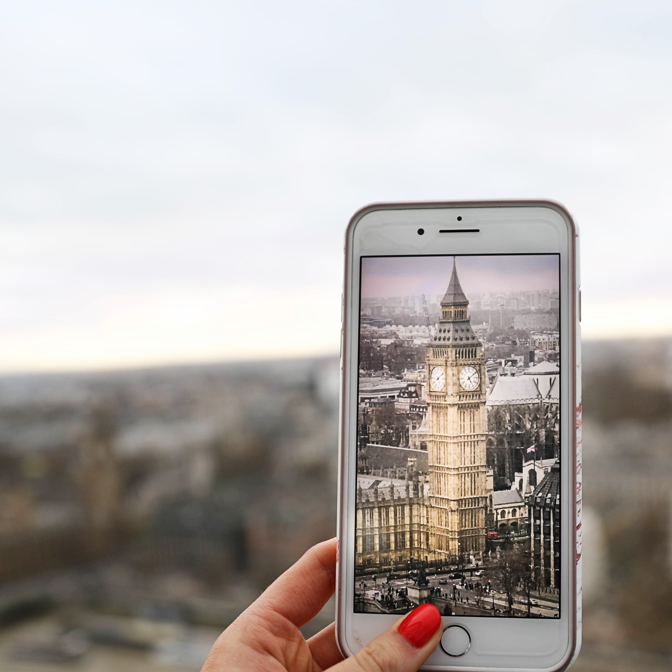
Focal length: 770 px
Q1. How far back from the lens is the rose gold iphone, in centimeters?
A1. around 26.1 centimetres

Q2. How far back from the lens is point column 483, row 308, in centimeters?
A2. around 26.8 centimetres

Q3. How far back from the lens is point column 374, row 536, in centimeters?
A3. around 26.2 centimetres

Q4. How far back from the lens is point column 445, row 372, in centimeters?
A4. around 26.5 centimetres

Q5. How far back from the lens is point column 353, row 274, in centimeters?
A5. around 27.2 centimetres

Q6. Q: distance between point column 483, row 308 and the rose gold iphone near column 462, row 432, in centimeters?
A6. around 4.4 centimetres

